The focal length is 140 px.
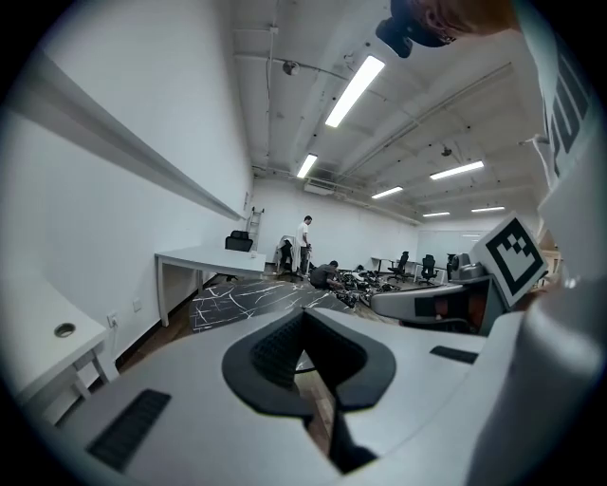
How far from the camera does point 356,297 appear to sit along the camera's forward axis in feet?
8.23

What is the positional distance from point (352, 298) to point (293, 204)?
147.32 inches

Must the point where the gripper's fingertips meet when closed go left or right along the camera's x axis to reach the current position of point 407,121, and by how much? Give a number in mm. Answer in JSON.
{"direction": "right", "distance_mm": 1956}

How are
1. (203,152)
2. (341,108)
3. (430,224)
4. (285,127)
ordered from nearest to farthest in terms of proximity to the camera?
(203,152) < (341,108) < (285,127) < (430,224)

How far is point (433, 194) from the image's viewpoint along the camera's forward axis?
14.685 ft

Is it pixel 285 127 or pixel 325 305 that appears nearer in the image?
pixel 325 305

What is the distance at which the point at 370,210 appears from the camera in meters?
5.63

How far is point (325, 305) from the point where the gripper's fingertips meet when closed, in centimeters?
71.2

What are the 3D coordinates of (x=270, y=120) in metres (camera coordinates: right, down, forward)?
(-0.653, -2.393, 2.376)

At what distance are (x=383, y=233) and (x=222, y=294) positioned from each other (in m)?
6.38

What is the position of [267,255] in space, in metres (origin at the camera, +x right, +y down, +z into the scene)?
(-1.214, 0.608, 4.837)

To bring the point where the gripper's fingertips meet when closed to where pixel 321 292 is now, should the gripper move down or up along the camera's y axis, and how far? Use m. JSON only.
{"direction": "down", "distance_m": 0.321}

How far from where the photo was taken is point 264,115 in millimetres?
2071

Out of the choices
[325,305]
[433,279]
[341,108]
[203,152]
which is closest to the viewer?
[325,305]

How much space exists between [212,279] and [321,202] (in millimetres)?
4291

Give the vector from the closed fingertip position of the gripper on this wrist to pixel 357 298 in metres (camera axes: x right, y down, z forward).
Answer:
(1.018, 1.095, 2.397)

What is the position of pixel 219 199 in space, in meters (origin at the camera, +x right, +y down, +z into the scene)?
(-1.295, -0.596, 2.000)

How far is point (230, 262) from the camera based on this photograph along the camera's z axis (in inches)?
49.01

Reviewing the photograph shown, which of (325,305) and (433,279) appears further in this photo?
(433,279)

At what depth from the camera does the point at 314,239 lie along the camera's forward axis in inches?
201.80

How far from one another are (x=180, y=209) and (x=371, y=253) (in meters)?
6.01

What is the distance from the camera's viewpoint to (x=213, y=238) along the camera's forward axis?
2351 mm

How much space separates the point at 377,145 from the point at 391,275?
15.329 ft

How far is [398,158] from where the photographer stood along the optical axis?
128.17 inches

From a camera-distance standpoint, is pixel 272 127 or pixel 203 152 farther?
pixel 272 127

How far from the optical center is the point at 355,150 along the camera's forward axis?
3.24m

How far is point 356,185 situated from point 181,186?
17.471ft
